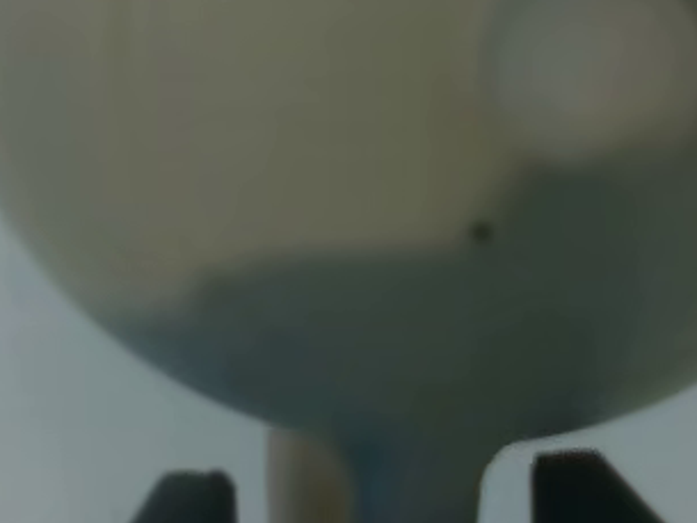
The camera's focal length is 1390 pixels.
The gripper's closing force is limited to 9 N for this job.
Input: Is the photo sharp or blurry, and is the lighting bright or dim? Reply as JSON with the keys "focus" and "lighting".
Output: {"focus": "blurry", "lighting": "dim"}
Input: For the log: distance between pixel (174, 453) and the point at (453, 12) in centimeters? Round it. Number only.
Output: 10
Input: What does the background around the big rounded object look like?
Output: A plain, pale grey surface
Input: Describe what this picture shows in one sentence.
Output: A blurry close-up of a large, rounded, beige-grey object with a shadow across it and a small dark spot, with two dark gripper tips at the bottom edge.
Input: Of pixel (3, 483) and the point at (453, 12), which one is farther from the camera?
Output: pixel (3, 483)
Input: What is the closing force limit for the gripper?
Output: The gripper's closing force is limited to 9 N.
